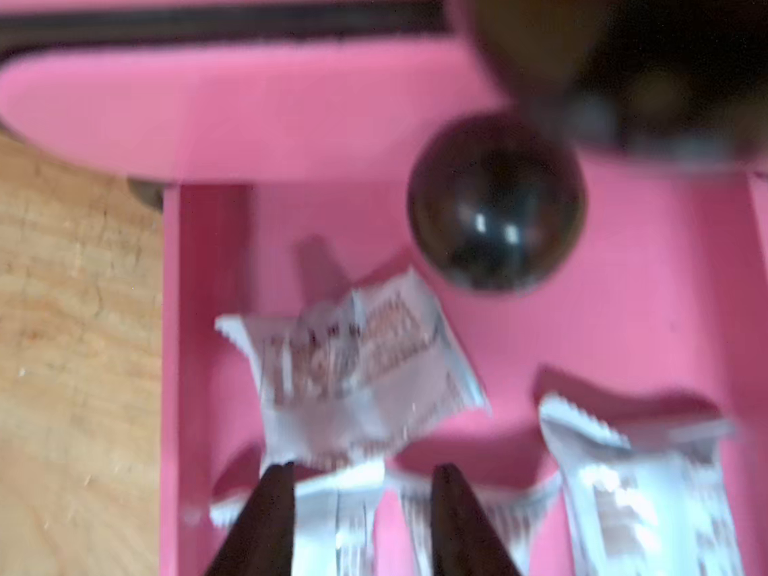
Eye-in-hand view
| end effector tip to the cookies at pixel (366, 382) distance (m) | 0.05 |
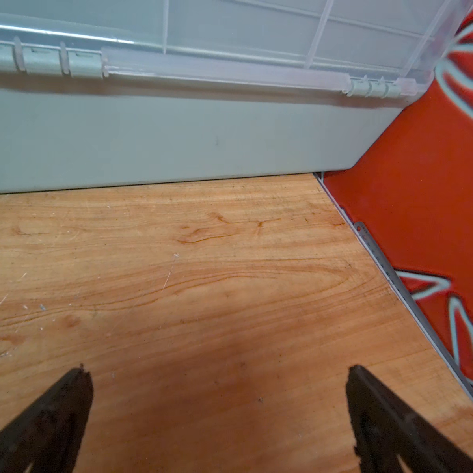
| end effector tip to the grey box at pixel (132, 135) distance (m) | 0.17 |
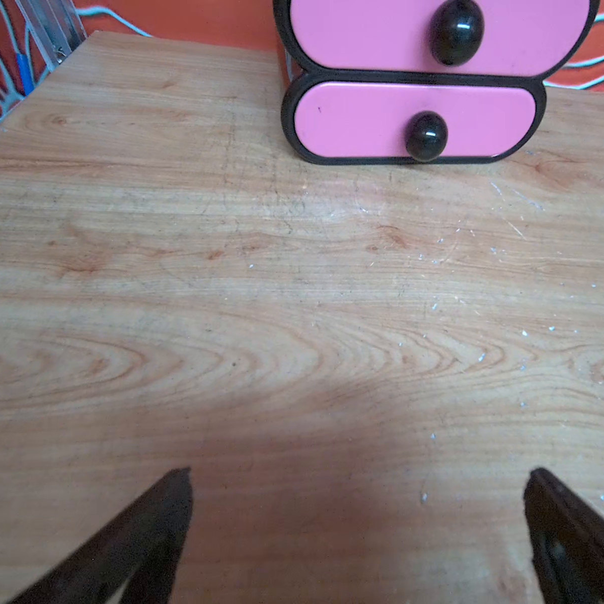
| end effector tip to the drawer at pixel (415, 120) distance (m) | 0.22 |
